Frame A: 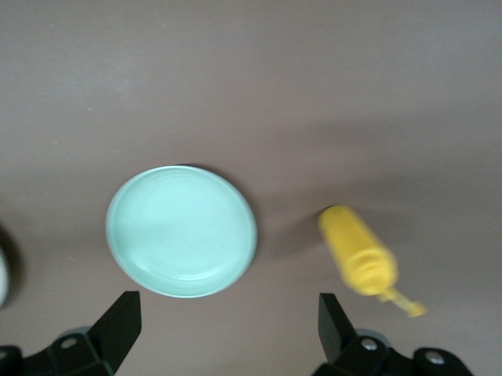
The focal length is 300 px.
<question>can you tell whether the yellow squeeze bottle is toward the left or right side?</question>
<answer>right</answer>
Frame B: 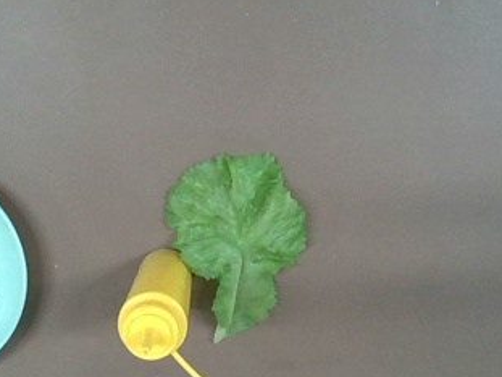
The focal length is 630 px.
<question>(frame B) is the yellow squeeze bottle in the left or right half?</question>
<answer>left</answer>
